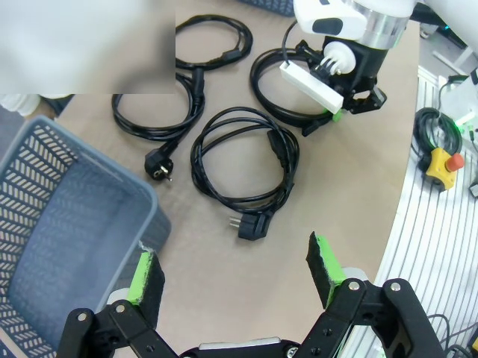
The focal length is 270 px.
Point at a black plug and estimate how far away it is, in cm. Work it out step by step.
Position in the image: (252, 225)
Edge pixels: (251, 214), (253, 240)
Size in the image = √((253 − 251)² + (240 − 214)²) = 26 px
Physical size ≈ 3.4 cm
Depth = focal length × physical size / size in the image = 270 × 3.4 / 26 = 35.3 cm
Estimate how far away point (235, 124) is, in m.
0.42
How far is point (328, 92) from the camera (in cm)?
26.3
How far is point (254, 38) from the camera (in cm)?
48.1
